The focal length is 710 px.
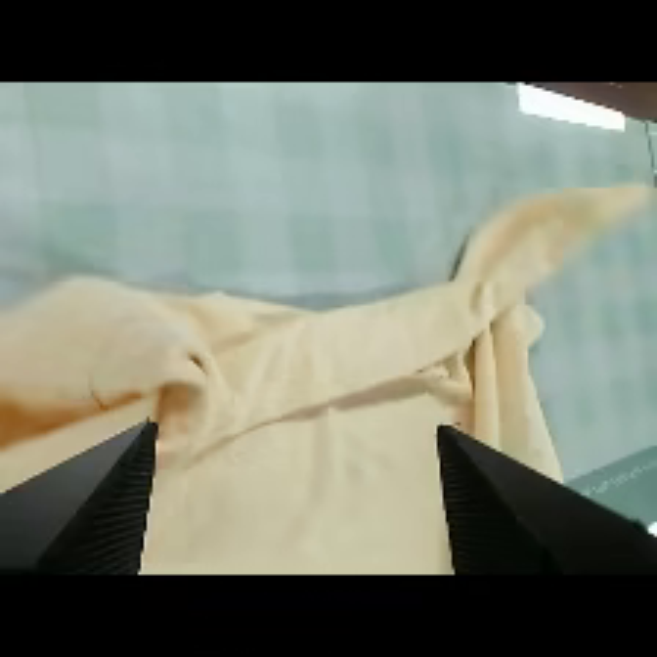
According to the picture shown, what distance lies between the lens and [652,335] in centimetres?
72.6

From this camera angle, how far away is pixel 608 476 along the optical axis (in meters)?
0.647

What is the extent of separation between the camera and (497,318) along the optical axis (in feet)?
1.823

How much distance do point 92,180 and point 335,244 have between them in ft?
0.536

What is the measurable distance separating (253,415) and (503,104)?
0.378 m

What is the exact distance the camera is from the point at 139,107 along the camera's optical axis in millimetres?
376

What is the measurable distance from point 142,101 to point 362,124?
0.557ft

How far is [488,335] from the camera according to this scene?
1.779 ft

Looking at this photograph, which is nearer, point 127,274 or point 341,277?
point 127,274

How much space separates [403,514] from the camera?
46.8 cm

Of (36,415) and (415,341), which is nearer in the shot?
(36,415)

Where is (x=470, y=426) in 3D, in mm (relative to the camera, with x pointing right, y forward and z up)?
(122, 523, -65)

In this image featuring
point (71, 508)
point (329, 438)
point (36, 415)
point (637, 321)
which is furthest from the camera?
point (637, 321)

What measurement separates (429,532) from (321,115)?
0.951ft

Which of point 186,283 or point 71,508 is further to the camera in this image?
point 186,283

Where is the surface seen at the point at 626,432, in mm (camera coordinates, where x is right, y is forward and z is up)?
(306, 673, -89)

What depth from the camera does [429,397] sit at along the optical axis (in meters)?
0.498

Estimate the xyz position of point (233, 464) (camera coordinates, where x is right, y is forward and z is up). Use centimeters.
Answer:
(-4.0, 38.9, -6.9)

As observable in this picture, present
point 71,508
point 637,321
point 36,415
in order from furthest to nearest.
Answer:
point 637,321, point 36,415, point 71,508

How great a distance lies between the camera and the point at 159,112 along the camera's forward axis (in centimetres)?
38.6

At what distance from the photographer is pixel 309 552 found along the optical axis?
16.34 inches

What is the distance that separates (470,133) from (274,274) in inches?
9.73

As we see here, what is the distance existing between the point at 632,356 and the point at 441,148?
12.28 inches
